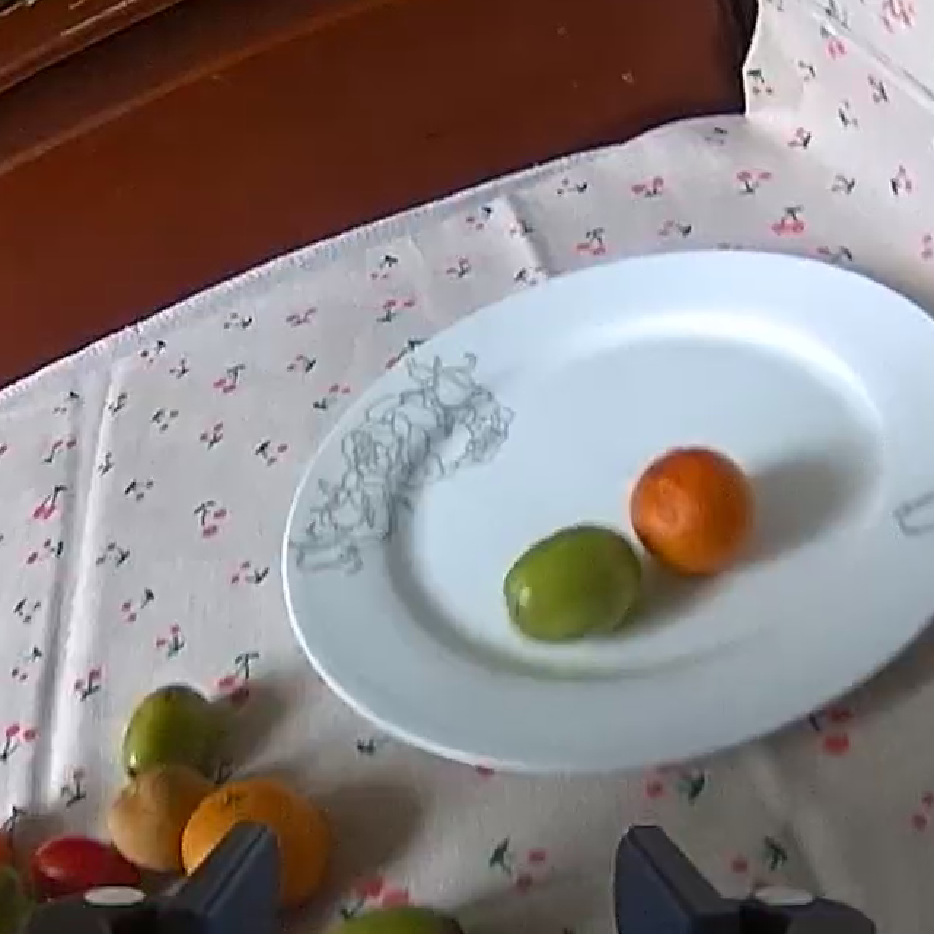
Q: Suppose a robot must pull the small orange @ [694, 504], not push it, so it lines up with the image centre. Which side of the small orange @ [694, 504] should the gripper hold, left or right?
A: left
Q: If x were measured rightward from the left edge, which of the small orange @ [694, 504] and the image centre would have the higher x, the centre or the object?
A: the object
